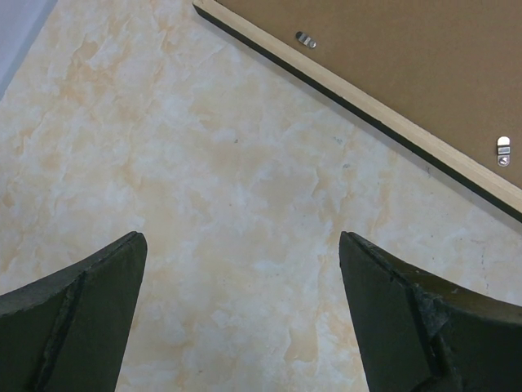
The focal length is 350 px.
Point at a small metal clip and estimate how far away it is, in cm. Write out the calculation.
Location: (503, 140)
Edge pixels: (503, 136), (503, 166)
Span in pixels = 166 - 136 = 30 px
Real span ≈ 2.4 cm
Depth = focal length · real span / span in pixels = 350 · 2.4 / 30 = 28.0 cm
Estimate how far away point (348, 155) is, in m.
0.32
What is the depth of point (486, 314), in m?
0.07
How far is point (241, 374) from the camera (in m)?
0.32
